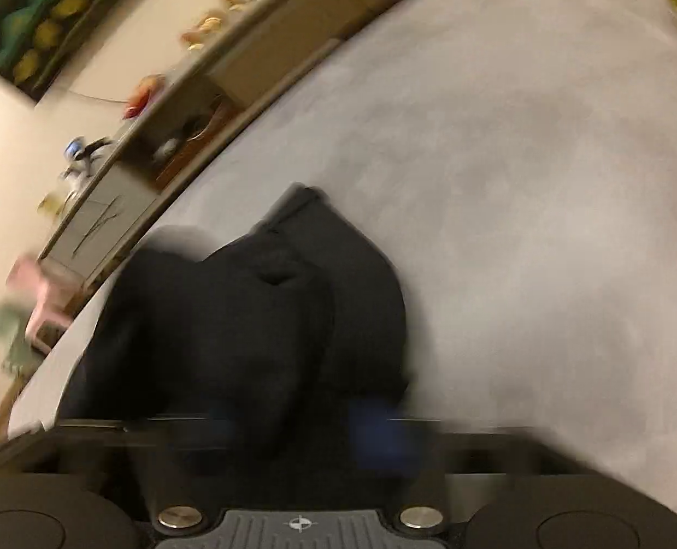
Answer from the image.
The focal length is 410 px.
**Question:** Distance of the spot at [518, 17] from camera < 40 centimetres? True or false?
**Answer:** true

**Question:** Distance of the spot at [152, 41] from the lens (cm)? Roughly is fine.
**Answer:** ~133 centimetres

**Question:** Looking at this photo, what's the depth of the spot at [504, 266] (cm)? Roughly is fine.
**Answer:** ~16 centimetres

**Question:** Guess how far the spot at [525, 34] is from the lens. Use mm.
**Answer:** ~226 millimetres

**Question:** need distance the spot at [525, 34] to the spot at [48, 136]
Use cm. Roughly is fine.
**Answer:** ~193 centimetres

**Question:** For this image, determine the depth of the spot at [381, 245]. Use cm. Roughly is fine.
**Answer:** ~21 centimetres

